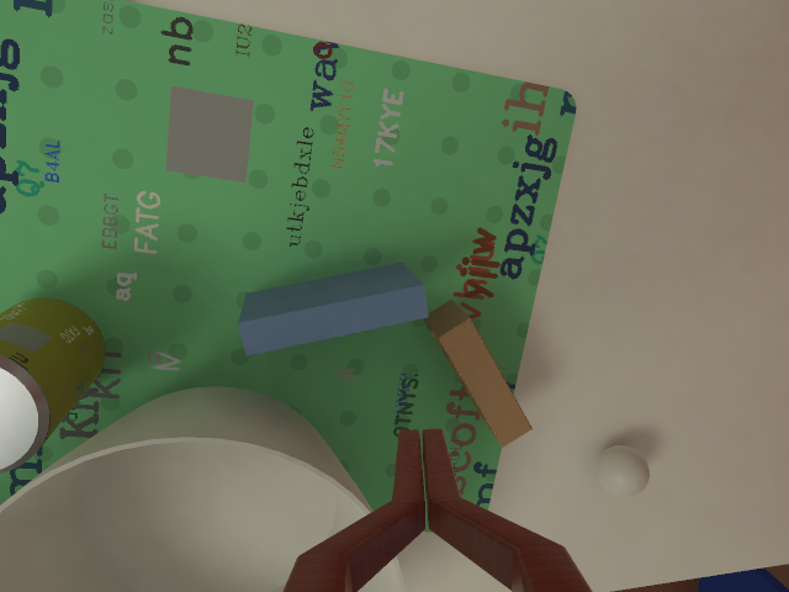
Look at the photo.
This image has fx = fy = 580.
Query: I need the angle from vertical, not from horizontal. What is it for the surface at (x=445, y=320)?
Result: 0°
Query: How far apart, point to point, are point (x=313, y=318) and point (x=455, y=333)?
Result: 4.1 in
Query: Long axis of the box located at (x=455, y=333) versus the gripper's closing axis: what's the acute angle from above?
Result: 62°
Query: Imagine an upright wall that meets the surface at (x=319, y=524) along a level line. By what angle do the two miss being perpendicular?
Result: 0°
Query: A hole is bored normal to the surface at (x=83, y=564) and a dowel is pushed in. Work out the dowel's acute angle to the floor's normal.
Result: 76°
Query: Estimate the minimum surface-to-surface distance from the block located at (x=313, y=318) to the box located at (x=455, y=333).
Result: 1.0 in
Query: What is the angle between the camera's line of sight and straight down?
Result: 18°
